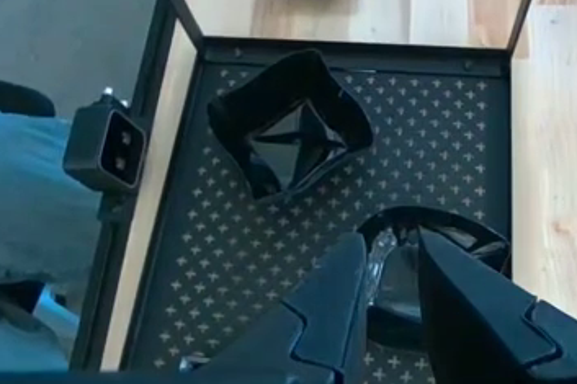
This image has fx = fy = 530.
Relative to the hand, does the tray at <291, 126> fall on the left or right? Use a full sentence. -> The side of the gripper that the tray at <291, 126> is on is the left.
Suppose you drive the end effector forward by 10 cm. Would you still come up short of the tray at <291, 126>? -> yes
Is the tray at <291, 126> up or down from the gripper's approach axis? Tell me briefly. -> Move the gripper down.
